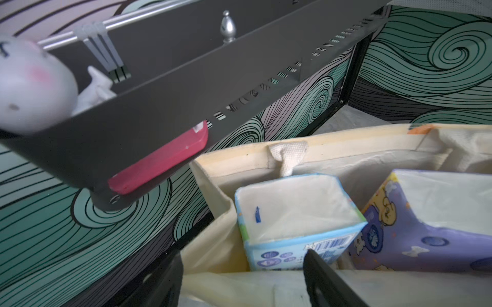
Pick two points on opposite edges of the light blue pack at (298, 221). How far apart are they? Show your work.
Actual size ≈ 10.0 cm
Endpoints: (240, 231), (359, 211)
Apparent size = sqrt((359 - 240)^2 + (231 - 211)^2) = 121 px
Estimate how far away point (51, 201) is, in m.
0.22
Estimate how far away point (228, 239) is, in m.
0.15
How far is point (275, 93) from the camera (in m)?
0.16
